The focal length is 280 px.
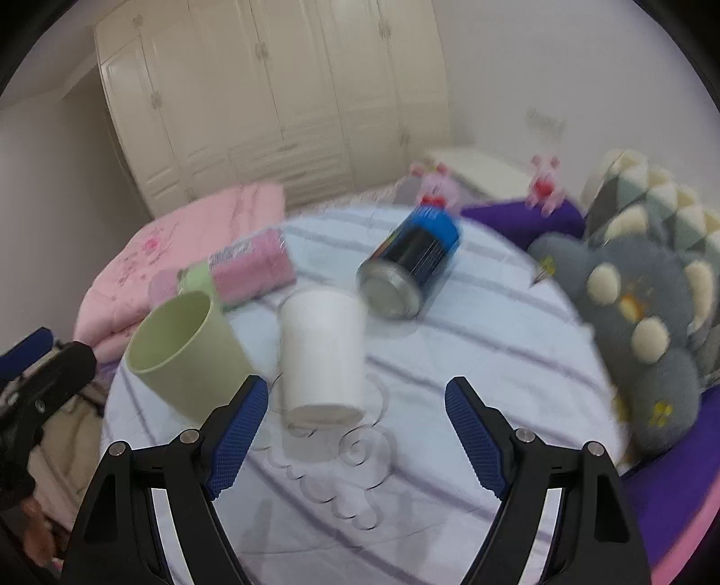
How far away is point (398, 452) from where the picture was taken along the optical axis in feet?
0.554

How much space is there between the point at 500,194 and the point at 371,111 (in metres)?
1.142

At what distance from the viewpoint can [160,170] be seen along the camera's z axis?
1448 mm

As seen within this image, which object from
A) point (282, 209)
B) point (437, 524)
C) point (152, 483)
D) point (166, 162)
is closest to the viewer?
point (152, 483)

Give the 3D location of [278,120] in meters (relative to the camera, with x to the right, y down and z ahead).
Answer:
(-0.498, -1.222, 1.461)

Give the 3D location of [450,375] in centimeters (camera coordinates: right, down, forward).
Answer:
(7.4, 5.2, 20.3)

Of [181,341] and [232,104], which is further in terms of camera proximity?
[232,104]

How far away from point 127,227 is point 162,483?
3469mm

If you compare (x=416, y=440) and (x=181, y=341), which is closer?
(x=416, y=440)

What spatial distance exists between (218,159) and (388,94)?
4.028ft

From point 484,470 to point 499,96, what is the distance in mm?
1671

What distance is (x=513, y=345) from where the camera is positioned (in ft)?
0.677

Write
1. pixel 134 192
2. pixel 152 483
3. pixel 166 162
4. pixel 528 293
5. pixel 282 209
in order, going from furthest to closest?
pixel 134 192, pixel 166 162, pixel 282 209, pixel 528 293, pixel 152 483

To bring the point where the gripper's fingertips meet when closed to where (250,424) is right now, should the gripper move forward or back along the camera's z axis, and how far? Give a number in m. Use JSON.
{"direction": "back", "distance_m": 0.031}

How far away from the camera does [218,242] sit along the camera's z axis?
2.918 ft

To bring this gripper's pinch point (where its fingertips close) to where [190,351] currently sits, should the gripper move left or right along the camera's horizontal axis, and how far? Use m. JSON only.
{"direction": "left", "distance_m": 0.093}

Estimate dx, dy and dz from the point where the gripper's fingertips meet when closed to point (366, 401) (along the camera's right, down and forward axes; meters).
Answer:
(0.007, 0.034, 0.073)

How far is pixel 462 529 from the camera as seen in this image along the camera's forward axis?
12.0 centimetres

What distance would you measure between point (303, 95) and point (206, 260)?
170.9 cm

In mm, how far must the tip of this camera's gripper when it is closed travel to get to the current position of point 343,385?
37

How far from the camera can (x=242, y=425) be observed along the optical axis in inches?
3.59

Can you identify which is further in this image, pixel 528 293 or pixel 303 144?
pixel 303 144

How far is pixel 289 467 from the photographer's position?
0.173 m

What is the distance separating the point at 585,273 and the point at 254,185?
155.2 cm

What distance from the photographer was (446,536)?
0.119 m

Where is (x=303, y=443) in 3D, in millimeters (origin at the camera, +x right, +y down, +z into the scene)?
(-38, 99, 186)

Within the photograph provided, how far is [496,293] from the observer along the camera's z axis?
0.252m
